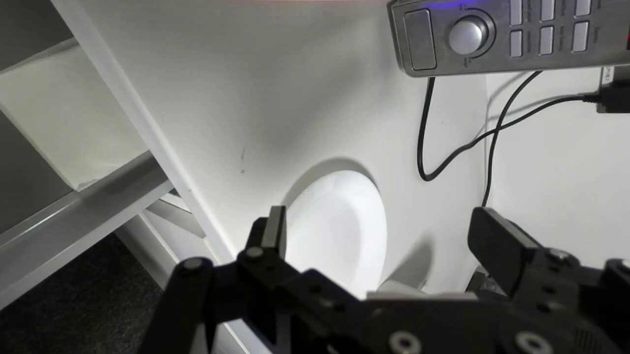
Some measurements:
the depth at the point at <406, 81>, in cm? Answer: 41.1 cm
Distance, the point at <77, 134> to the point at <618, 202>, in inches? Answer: 32.9 in
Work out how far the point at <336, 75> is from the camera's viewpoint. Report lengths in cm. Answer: 31.7 cm
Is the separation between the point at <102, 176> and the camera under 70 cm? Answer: yes
